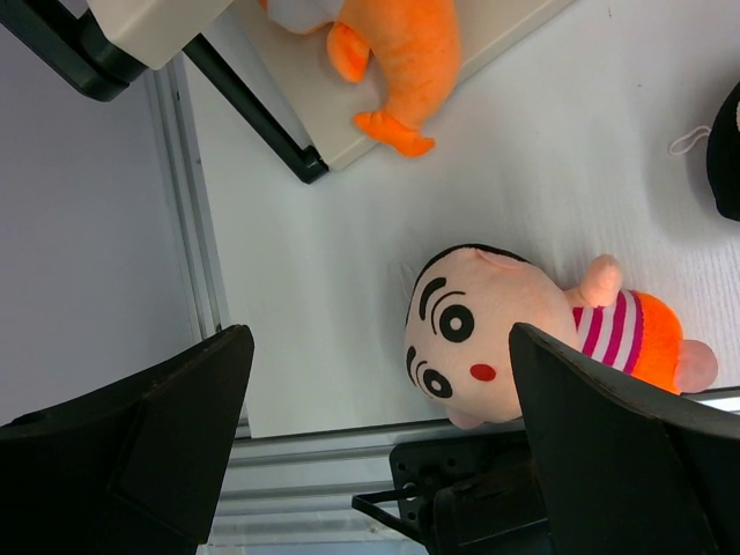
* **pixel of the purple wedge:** Not in the image
